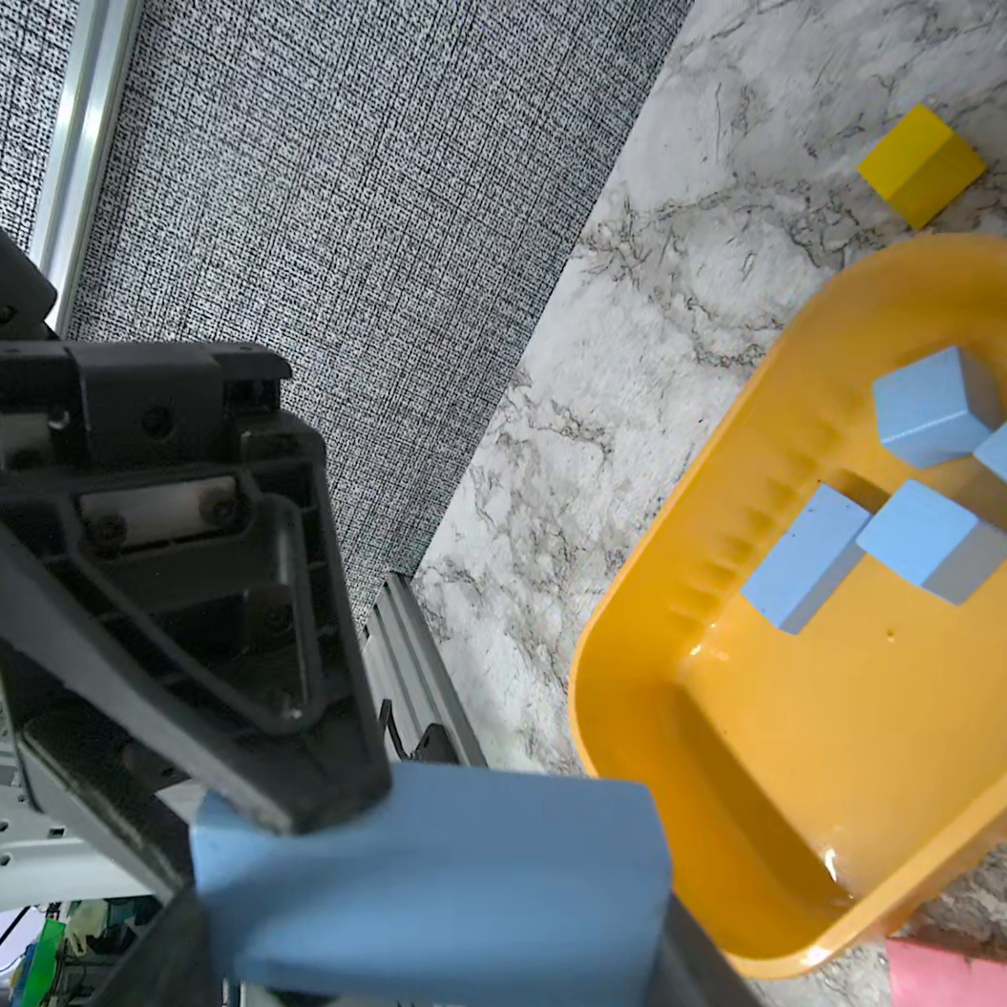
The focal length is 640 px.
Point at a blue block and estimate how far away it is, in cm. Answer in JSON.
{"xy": [492, 892], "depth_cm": 8.3}
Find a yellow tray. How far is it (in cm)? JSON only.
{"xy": [842, 757], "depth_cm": 27.1}
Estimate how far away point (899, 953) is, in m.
0.228
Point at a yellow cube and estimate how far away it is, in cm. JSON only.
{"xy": [918, 164], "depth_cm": 28.0}
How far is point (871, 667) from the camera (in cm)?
27.0
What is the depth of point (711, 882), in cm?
26.7
